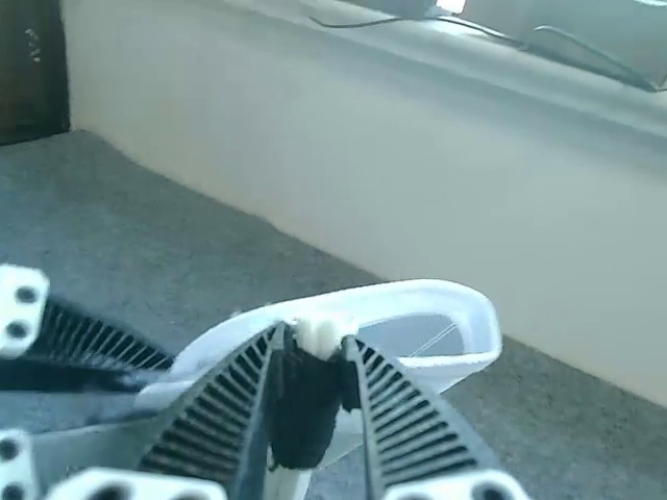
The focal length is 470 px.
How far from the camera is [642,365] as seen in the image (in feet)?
1.523

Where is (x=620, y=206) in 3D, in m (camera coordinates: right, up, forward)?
(0.243, 0.039, 0.418)

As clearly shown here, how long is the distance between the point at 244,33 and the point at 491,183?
0.304m

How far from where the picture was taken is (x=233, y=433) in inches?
3.51

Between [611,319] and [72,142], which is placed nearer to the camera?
[611,319]

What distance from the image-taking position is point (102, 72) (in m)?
0.618

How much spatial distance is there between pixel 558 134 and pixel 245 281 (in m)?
0.337

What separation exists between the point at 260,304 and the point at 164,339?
100 mm

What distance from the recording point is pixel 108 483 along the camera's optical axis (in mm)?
68

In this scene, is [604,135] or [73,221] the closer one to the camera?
[604,135]

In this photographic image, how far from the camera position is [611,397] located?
47.5 centimetres

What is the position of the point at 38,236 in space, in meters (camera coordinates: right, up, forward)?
(-0.323, 0.014, 0.493)

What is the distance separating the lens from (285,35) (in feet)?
1.590

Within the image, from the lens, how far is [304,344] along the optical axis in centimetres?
12.8

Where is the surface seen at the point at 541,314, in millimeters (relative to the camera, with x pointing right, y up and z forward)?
(202, -66, 489)

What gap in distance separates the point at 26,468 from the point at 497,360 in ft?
1.425

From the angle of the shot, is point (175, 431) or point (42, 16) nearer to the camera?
point (175, 431)

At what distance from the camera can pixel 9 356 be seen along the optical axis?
0.168 meters

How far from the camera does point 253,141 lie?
55.6 cm

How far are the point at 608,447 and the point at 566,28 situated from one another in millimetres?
360

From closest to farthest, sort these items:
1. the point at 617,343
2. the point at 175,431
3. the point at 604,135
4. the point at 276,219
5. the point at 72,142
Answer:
the point at 175,431 < the point at 604,135 < the point at 617,343 < the point at 276,219 < the point at 72,142

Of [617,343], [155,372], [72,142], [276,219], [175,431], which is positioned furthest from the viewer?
[72,142]

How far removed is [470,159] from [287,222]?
0.776ft
